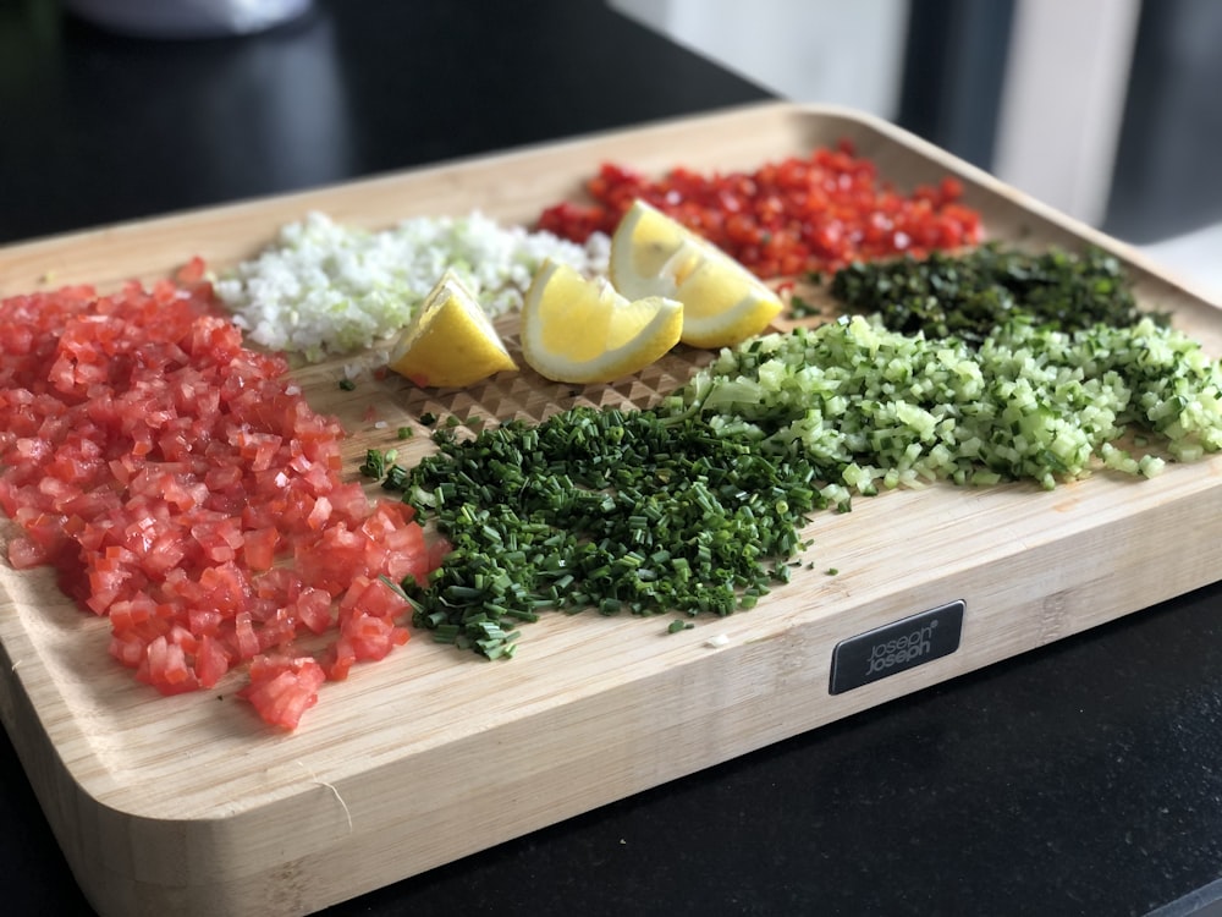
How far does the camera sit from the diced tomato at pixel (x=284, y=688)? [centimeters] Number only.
63.5
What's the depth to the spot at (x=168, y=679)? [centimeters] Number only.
64.7
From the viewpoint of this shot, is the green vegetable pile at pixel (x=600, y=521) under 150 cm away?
yes
